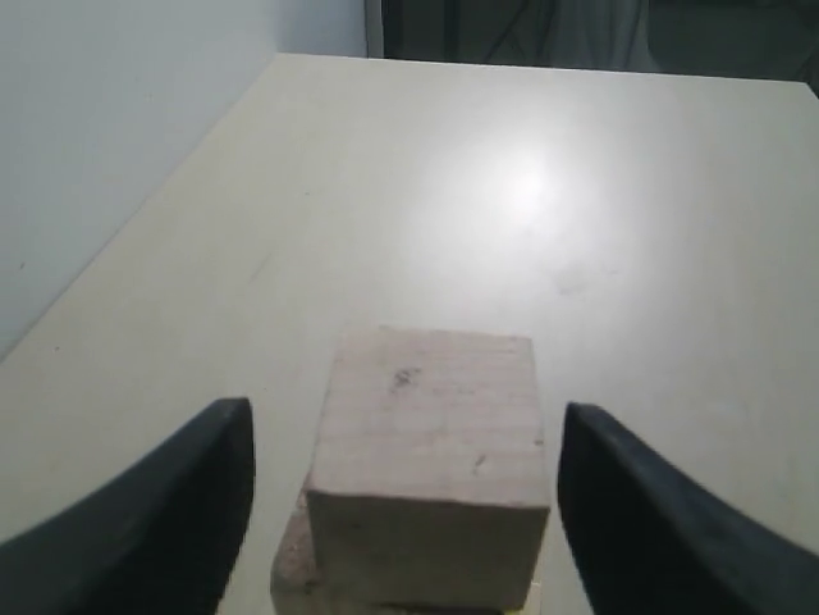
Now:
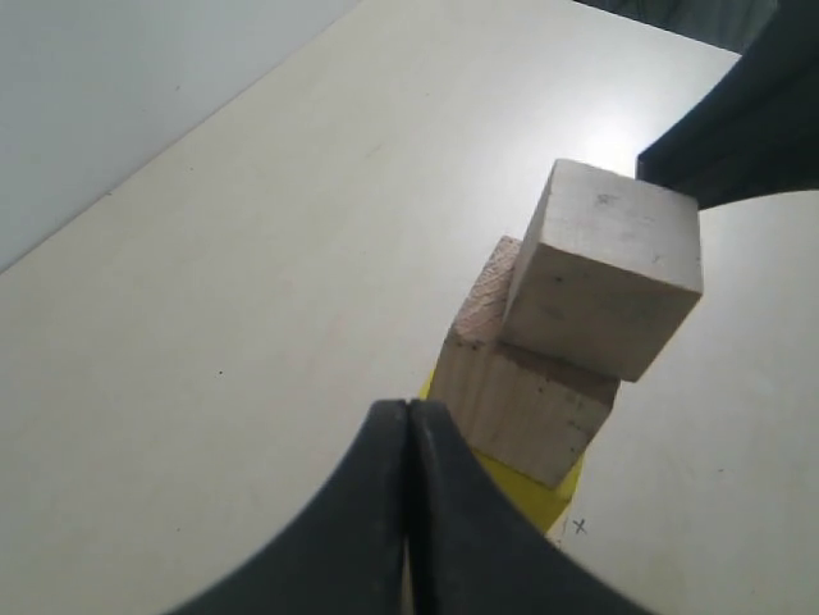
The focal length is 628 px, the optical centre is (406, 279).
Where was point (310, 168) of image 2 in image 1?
[193, 308]
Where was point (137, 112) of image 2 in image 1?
out of view
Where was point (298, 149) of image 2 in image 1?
[177, 290]
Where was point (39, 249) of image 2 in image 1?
out of view
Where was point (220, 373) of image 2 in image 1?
hidden
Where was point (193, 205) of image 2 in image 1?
[63, 391]
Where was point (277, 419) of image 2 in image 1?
out of view
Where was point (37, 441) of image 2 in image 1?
out of view
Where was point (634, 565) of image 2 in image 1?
out of view
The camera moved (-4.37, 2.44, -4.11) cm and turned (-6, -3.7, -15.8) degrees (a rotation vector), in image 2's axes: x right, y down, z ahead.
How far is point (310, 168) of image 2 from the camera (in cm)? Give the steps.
Same point in image 1: (193, 308)
Lens distortion: small
Without the rotation = (193, 308) rotated by (6, 3.7, 15.8) degrees = (245, 190)
Disparity in x = 245 - 310 = -65 px
Pixels from centre = 245 - 406 = -161 px
Depth = (focal length * move right - pixels from centre * move ahead) / disparity = (628 * (-4.37) - (-161) * (-4.11)) / (-65) = (-2744.36 - 661.71) / (-65) = -3406.07 / (-65) = 52.4 cm
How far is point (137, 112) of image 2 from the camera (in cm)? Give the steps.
Same point in image 1: out of view, so can't triangulate
Depth by eye ≈ 46.2 cm
